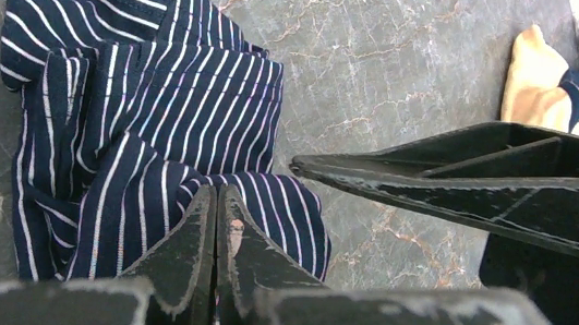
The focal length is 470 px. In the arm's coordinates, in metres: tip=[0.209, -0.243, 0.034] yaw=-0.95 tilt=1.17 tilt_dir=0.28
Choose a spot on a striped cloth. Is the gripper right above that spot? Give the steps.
Striped cloth: pixel (143, 81)
Going straight down, the gripper lands at: (164, 199)
Error right in the picture ≈ -0.023 m
Error up in the picture ≈ 0.036 m
Picture right, in the arm's axes = (cos(yaw), sin(yaw)) = (cos(-0.95), sin(-0.95)) = (0.582, -0.813)
Picture up, in the arm's axes = (-sin(yaw), cos(yaw)) = (0.813, 0.582)
Move = error right * picture right + error up * picture up = -0.023 * (0.582, -0.813) + 0.036 * (0.813, 0.582) = (0.016, 0.040) m
New position = tip + move = (0.209, -0.243) + (0.016, 0.040) = (0.225, -0.203) m
Length of the move = sqrt(0.016^2 + 0.040^2) = 0.043 m
Lined up (within 0.02 m)? 0.043 >= 0.02, so no
